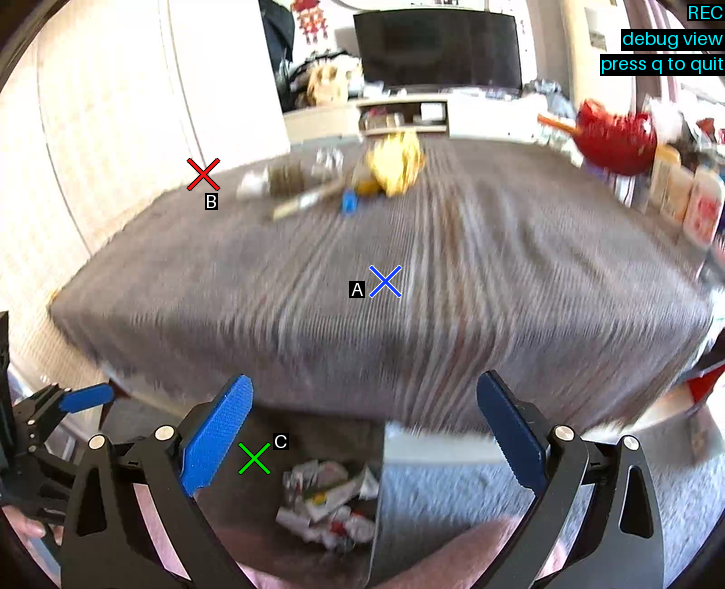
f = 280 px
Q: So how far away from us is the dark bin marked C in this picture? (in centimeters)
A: 42.7
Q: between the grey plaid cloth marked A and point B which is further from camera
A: point B
